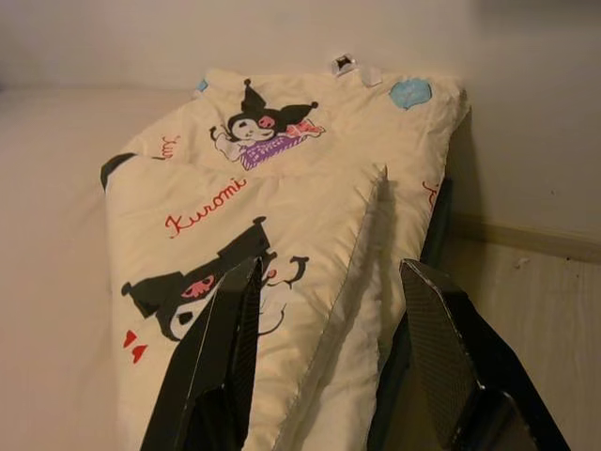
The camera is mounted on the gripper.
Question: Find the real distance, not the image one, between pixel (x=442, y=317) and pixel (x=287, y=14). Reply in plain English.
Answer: ~91.7 centimeters

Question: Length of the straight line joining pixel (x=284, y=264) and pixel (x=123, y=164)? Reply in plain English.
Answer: The distance is about 43.2 centimeters.

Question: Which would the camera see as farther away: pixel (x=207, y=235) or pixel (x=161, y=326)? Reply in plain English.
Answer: It's pixel (x=207, y=235).

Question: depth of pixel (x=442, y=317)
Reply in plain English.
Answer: Somewhere near 8.5 centimeters.

